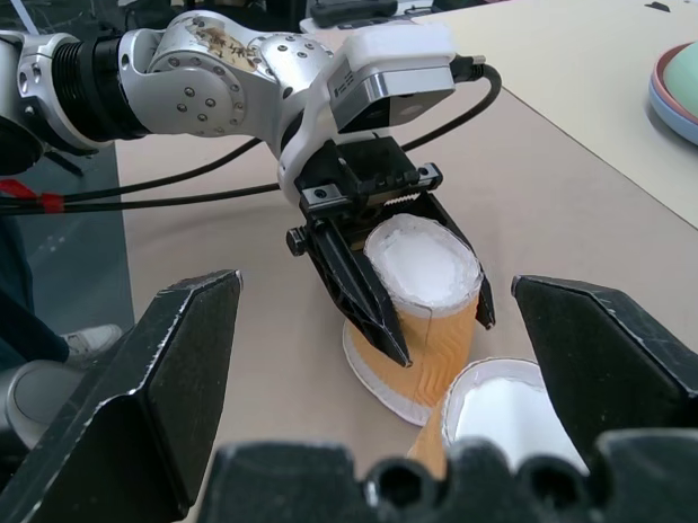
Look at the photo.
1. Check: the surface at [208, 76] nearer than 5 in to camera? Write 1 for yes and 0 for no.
0
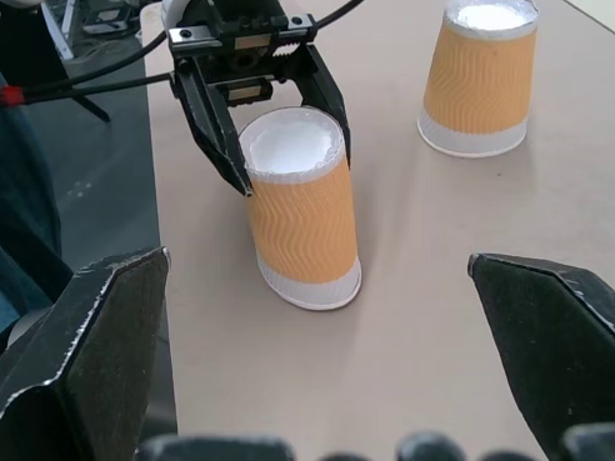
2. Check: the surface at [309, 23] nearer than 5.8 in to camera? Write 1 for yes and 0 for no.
0
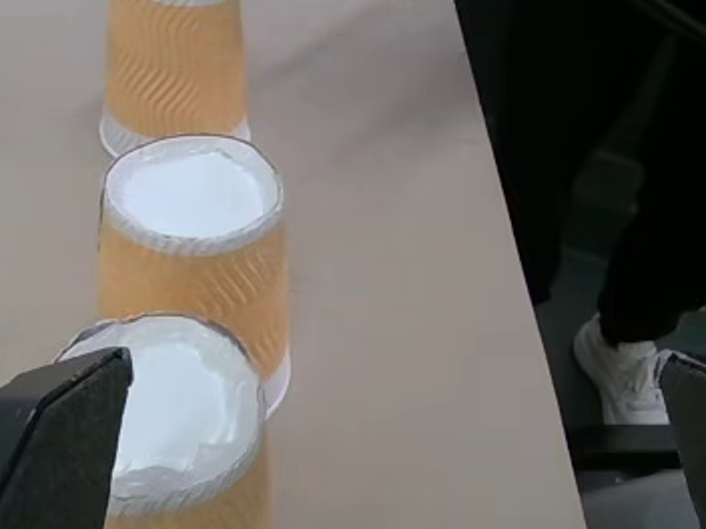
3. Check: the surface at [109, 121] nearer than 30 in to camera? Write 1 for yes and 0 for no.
1
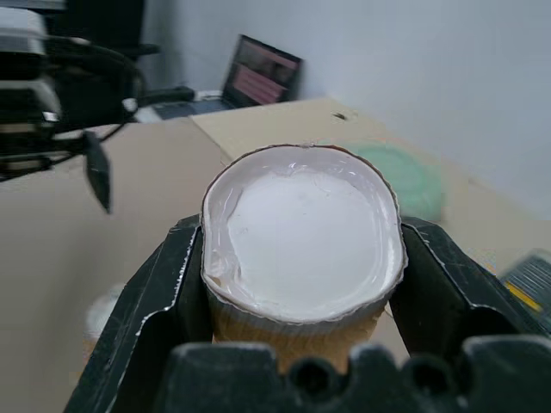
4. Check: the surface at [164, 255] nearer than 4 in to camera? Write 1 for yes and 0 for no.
1
